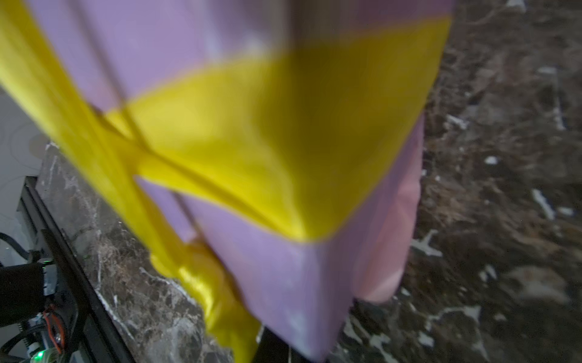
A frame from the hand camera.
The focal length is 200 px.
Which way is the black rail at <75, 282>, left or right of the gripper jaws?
Left, no doubt.

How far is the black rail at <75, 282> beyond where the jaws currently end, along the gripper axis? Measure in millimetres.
Around 103mm to go.

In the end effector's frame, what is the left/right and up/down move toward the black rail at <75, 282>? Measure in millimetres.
It's 260mm left and 125mm down in the gripper's frame.

